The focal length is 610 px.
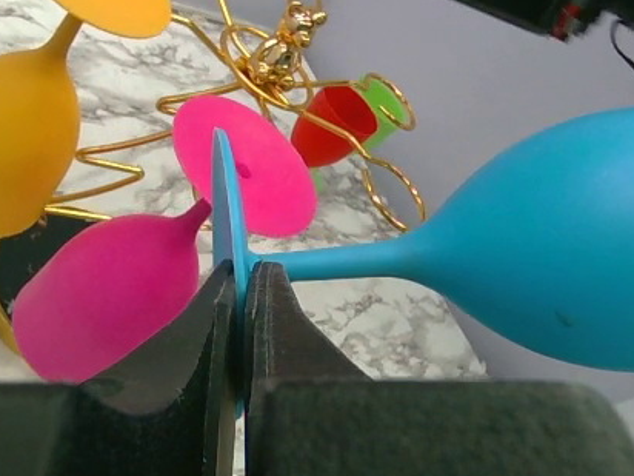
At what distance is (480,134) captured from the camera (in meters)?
0.926

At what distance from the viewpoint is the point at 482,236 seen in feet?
0.536

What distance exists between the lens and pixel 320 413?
0.033 meters

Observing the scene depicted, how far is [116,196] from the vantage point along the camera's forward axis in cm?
60.8

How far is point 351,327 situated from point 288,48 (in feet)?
1.545

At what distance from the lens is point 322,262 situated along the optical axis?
17.0 cm

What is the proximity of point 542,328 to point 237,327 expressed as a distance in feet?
0.321

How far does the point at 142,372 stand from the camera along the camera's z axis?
0.081m

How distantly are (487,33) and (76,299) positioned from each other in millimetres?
788

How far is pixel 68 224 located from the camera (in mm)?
528

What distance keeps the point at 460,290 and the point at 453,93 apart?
0.834 metres

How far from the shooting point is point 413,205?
992mm

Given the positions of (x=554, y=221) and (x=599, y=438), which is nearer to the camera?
(x=599, y=438)

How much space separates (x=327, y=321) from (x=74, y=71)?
40.6 cm

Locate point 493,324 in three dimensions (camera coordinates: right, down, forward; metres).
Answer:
(0.049, 0.024, 0.173)

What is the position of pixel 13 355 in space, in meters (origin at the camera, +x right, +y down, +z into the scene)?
(-0.234, 0.090, 0.454)

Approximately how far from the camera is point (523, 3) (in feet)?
1.137

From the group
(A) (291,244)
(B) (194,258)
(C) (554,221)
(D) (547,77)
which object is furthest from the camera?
(D) (547,77)

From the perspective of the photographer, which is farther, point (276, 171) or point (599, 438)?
point (276, 171)

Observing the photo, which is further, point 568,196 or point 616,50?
point 616,50

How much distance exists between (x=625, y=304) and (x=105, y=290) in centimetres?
23.3

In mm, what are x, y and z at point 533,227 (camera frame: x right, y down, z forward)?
(55, -3, 158)

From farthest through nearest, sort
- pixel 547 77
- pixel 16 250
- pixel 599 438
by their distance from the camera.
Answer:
pixel 547 77, pixel 16 250, pixel 599 438
